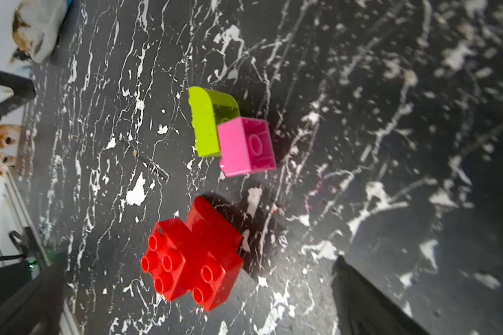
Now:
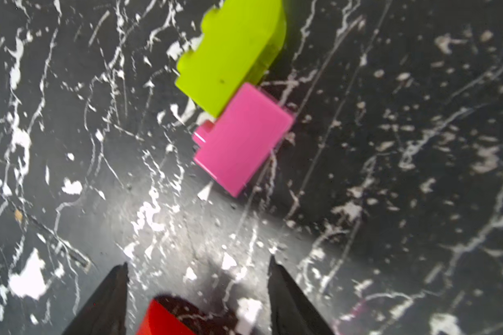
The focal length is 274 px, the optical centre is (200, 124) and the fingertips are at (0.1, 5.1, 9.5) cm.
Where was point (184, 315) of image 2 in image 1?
[218, 205]
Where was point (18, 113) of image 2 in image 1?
[139, 90]
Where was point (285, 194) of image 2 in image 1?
[275, 114]
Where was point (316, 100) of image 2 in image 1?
[291, 51]
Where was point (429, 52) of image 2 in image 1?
[353, 8]
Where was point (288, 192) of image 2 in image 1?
[276, 111]
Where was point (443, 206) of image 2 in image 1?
[368, 104]
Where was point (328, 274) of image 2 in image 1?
[300, 163]
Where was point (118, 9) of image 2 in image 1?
[191, 21]
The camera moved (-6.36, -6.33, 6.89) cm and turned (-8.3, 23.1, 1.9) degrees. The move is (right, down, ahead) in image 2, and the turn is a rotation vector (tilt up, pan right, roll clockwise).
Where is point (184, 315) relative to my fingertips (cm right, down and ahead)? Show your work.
Match in image 1: (218, 205)
Lens distortion: small
Corrected for the turn = (218, 205) rotated by (8.3, -23.1, -1.9) degrees = (107, 167)
Disparity in y = 167 − 315 = -148 px
Pixels from centre = 167 − 124 = 43 px
Depth = (focal length × move down − pixels from centre × move ahead) ÷ disparity = (274 × (-6.33) − 43 × 6.89) ÷ (-148) = (-1734.42 − 296.27) ÷ (-148) = -2030.69 ÷ (-148) = 13.7 cm
Right of the camera ≈ -0.8 cm
Down from the camera ≈ 8.9 cm
Offset = (right, down, depth) − fingertips = (-0.8, 8.9, 13.7) − (0.1, 5.1, 9.5) = (-0.9, 3.8, 4.2) cm
Between the fingers? no
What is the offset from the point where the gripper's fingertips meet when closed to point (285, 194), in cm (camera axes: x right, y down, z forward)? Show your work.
Match in image 1: (275, 114)
Lens distortion: small
Corrected for the turn = (275, 114) rotated by (8.3, -23.1, -1.9) degrees = (162, 73)
Disparity in x = 162 − 285 = -123 px
Pixels from centre = 162 − 200 = -38 px
Depth = (focal length × move right − pixels from centre × move ahead) ÷ disparity = (274 × (-6.36) − (-38) × 6.89) ÷ (-123) = (-1742.64 − (-261.82)) ÷ (-123) = -1480.82 ÷ (-123) = 12.0 cm
Right of the camera ≈ 3.7 cm
Down from the camera ≈ 2.9 cm
Offset = (right, down, depth) − fingertips = (3.7, 2.9, 12.0) − (0.1, 5.1, 9.5) = (3.6, -2.2, 2.5) cm
Between the fingers? no
